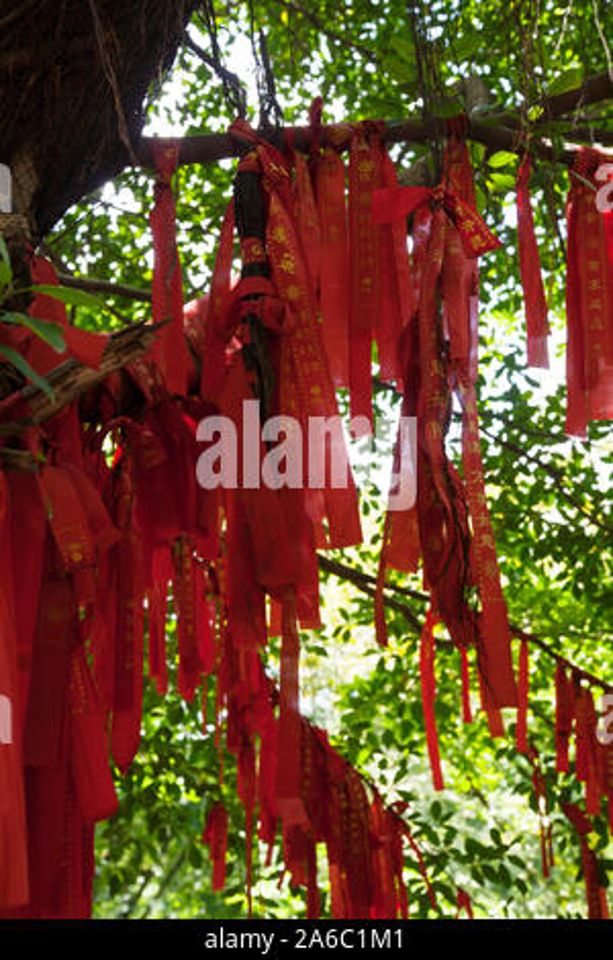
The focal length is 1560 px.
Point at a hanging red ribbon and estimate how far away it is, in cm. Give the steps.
Pixel: (362, 272)
Endpoints: (362, 129), (362, 432)
Span in the image = 432 - 129 = 303 px
Real span ~ 52.0 cm
Depth = focal length * real span / span in the image = 1560 * 52.0 / 303 = 267.7 cm
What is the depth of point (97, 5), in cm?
248.3
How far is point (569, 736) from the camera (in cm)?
364.2
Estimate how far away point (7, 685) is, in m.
2.020
